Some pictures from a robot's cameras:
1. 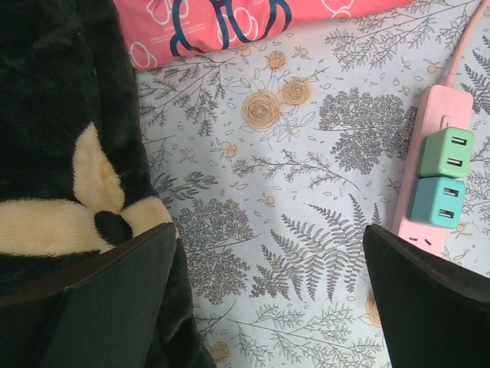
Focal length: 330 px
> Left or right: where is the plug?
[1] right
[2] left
[1]
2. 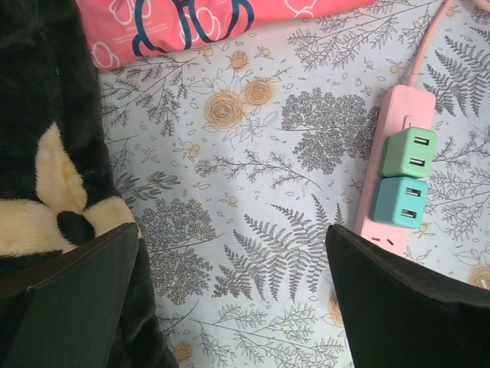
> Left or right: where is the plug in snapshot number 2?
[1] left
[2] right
[2]
